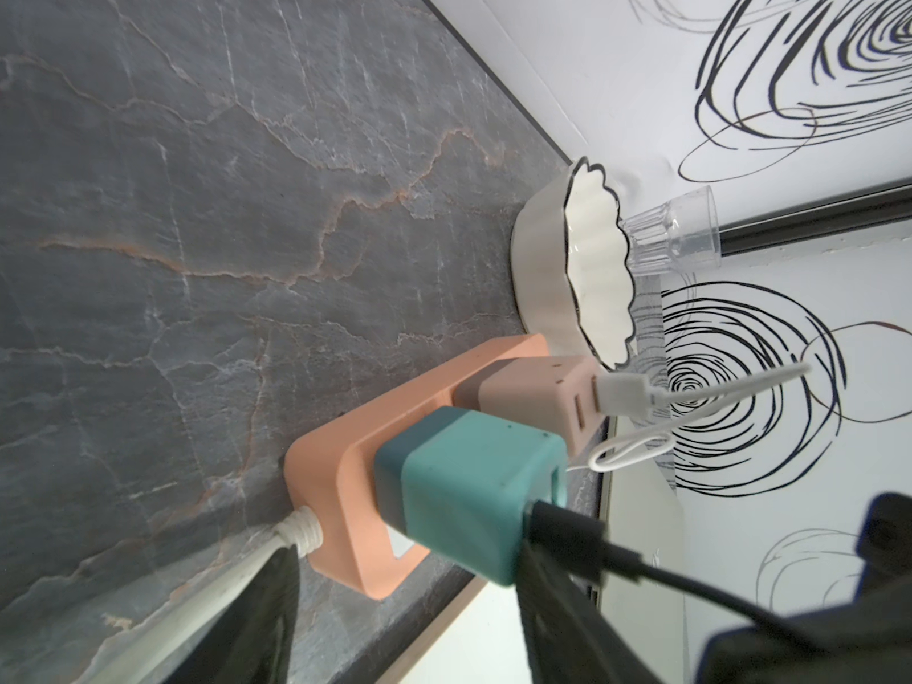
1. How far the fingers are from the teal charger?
0.027m
